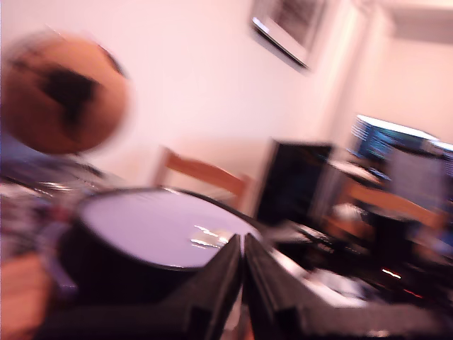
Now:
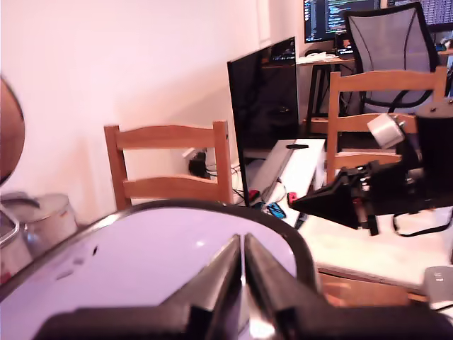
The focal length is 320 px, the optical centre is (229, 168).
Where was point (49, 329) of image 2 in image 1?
on the gripper
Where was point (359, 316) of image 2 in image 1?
on the gripper
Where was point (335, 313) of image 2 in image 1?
on the gripper
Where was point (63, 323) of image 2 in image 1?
on the gripper
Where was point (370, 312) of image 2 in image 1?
on the gripper
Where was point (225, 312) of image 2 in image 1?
on the gripper
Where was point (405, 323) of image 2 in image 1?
on the gripper
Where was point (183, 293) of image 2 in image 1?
on the gripper
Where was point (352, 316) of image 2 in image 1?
on the gripper
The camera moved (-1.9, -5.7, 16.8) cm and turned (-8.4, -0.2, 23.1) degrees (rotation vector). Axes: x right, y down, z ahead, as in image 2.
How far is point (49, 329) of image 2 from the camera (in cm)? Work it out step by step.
Match in image 1: it moves with the camera, so can't triangulate
Depth ≈ 5.5 cm
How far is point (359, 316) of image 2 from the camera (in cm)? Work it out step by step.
Match in image 1: it moves with the camera, so can't triangulate
Depth ≈ 5.4 cm
